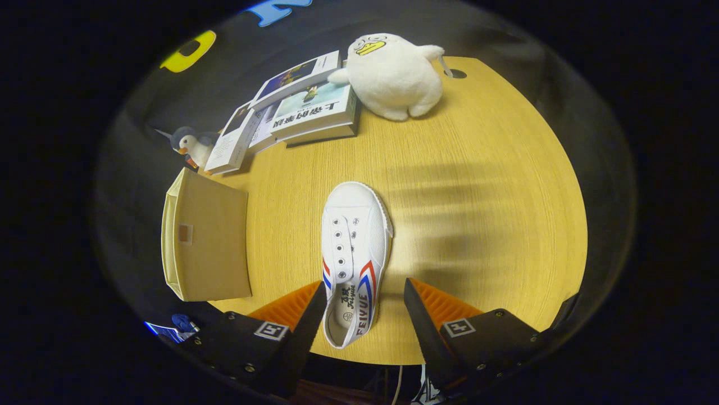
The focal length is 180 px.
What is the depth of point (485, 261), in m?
0.198
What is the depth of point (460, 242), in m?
0.215
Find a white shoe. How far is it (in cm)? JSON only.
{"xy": [355, 221], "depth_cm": 21.2}
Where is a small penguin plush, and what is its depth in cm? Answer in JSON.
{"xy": [393, 79], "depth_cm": 18.3}
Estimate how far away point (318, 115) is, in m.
0.248
